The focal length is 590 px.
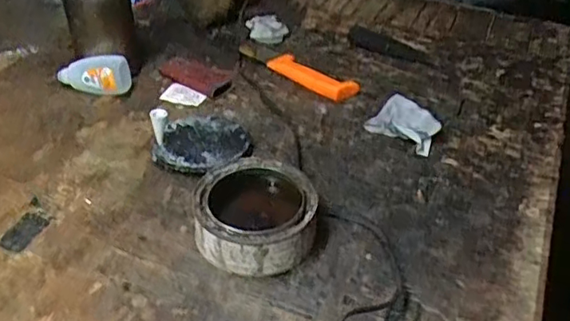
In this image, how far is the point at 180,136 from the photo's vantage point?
1.955ft

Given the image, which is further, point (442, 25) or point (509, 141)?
point (442, 25)

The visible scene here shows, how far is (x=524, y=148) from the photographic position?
2.078 ft

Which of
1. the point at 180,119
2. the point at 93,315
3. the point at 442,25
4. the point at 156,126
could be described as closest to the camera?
the point at 93,315

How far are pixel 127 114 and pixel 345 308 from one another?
342mm

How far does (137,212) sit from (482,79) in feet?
1.480

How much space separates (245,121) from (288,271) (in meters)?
0.223

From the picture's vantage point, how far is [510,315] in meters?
0.464

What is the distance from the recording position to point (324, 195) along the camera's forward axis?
56.3 cm

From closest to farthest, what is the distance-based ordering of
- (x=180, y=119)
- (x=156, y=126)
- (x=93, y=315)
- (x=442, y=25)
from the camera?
1. (x=93, y=315)
2. (x=156, y=126)
3. (x=180, y=119)
4. (x=442, y=25)

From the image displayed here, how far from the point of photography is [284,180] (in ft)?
1.753

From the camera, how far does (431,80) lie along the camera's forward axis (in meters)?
0.726

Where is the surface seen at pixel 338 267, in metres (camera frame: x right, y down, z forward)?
(0.045, 0.090, 0.495)

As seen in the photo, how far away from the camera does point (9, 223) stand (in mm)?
526

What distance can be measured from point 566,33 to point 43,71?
2.360 feet

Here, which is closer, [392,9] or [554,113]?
[554,113]

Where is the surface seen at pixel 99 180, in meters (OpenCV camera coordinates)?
(-0.181, 0.019, 0.573)

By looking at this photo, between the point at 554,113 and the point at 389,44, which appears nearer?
the point at 554,113

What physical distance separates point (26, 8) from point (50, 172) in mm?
358

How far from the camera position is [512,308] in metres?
0.469

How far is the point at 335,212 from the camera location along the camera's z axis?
54.3cm

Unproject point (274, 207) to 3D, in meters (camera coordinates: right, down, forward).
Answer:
(-0.010, 0.043, 0.543)

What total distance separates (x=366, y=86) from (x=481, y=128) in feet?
0.469
